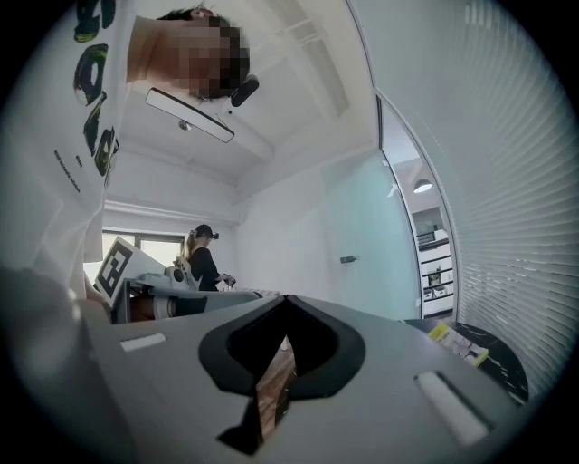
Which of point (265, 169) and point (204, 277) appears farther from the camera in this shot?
point (265, 169)

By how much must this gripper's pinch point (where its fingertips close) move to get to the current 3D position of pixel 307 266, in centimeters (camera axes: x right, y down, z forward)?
(26.4, 49.2, 179.4)

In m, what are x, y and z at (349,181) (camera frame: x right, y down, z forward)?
(0.832, -0.645, 1.734)

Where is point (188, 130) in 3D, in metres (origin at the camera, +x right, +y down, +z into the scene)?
(-1.391, -1.366, 1.388)

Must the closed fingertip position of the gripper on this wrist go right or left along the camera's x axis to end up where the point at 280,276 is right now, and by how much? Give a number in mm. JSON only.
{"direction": "left", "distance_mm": 138}

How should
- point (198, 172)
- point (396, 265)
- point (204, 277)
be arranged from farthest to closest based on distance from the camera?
point (198, 172), point (396, 265), point (204, 277)

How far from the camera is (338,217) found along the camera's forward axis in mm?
1758

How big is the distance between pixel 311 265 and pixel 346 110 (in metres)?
2.737

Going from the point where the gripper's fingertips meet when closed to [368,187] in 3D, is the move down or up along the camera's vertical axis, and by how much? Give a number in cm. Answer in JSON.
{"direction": "up", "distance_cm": 59.6}

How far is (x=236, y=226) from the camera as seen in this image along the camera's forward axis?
2.759 m

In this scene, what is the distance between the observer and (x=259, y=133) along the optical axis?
220.1cm

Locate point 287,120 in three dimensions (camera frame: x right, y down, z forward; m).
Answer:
(-0.033, -1.910, 2.058)

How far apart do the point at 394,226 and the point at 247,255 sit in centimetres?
240.7

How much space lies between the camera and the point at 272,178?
8.003 ft

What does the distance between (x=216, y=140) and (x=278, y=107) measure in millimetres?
1198

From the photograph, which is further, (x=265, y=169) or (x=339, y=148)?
(x=265, y=169)

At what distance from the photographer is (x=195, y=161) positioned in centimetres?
226.5

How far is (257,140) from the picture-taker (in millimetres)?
2276

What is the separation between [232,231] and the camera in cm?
274.4

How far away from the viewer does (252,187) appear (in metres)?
2.672

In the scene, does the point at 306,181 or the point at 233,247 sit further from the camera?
the point at 233,247

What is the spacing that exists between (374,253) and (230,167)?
3072mm

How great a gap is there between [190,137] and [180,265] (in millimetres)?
2146

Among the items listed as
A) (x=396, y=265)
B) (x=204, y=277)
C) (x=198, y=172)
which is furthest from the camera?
(x=198, y=172)

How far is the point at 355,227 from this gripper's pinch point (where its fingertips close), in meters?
1.749

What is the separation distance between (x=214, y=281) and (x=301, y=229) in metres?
1.326

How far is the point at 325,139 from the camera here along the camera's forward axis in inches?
79.56
